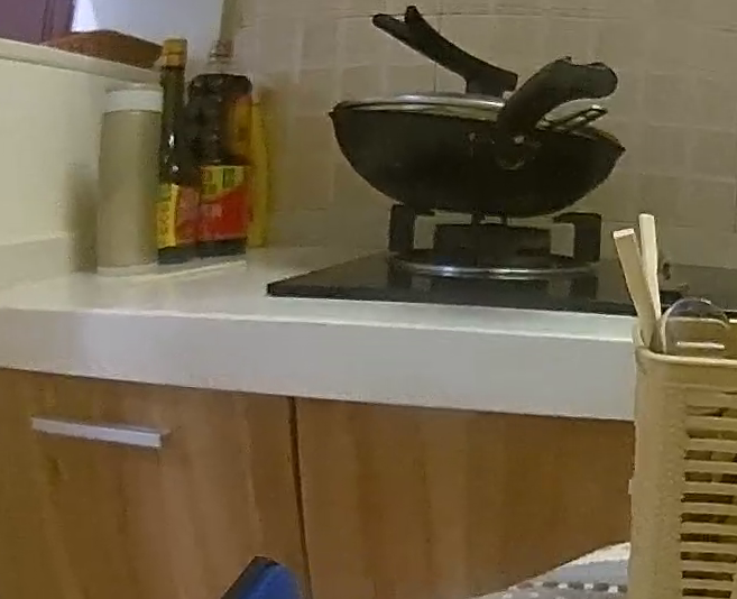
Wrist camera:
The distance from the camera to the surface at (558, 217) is 71.6 cm.
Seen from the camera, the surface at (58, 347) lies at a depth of 51.5 cm.
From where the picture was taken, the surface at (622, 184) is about 92.3 cm away.
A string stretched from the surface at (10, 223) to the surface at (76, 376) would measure 27.4 cm.
